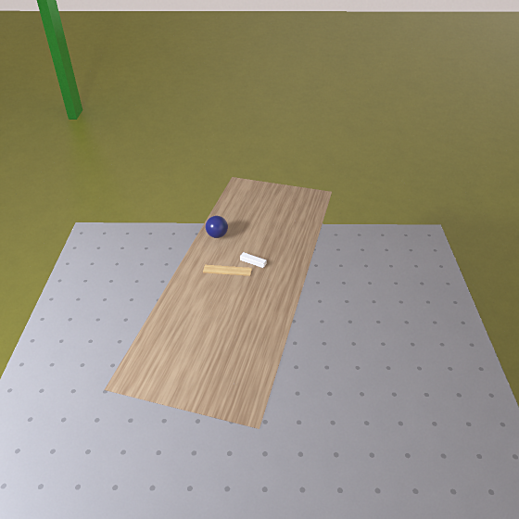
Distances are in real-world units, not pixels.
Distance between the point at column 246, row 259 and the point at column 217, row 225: 4.0 inches
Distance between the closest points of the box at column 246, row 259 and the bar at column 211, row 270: 0.5 inches
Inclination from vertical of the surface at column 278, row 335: 90 degrees
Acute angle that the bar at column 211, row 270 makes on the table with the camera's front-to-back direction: 84 degrees
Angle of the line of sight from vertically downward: 49 degrees
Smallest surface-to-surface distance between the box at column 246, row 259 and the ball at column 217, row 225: 2.6 inches
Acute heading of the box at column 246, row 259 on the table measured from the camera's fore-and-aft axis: 63 degrees
